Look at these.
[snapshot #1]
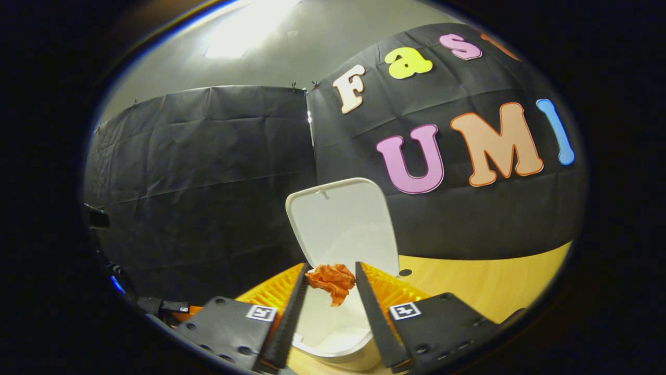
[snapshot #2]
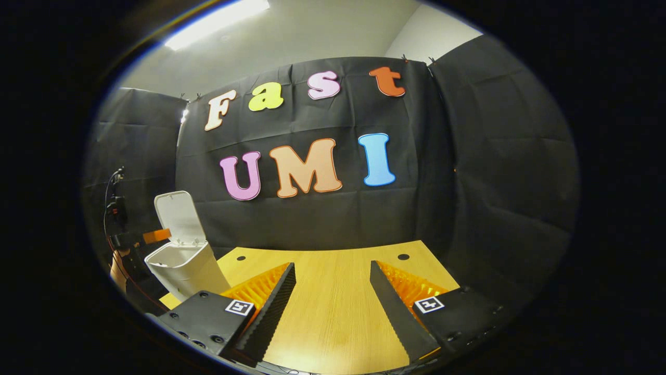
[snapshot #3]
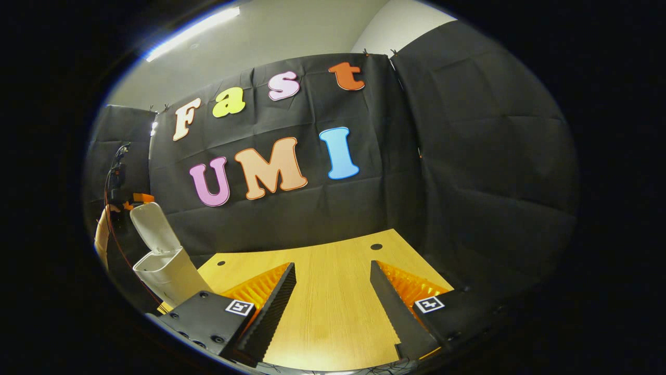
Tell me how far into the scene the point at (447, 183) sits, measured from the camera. 81.4 cm
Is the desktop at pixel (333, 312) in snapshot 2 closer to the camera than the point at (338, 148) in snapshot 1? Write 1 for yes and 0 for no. 1
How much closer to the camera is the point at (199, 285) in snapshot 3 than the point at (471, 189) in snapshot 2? 33.5 cm
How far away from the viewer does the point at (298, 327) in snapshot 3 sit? 39.1 cm
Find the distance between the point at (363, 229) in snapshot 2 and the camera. 100.7 cm
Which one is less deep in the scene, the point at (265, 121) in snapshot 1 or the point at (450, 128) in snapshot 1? The point at (450, 128) in snapshot 1
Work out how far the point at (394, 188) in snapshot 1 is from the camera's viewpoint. 80.6 cm
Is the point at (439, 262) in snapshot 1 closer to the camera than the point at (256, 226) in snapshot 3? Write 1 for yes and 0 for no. 1
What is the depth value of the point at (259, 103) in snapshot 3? 86.4 cm
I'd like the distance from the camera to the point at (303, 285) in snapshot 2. 67.8 cm
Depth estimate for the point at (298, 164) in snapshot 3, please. 95.6 cm
